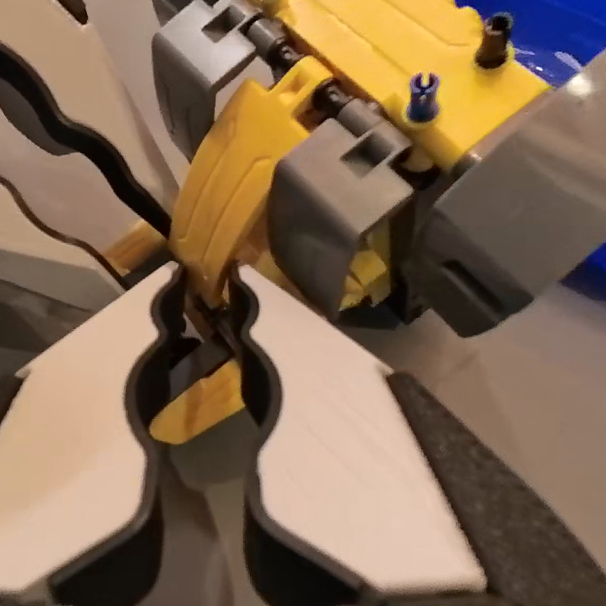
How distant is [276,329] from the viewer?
0.356 feet

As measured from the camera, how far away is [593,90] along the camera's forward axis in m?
0.10

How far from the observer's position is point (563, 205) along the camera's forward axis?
0.10m

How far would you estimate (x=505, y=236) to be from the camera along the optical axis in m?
0.10
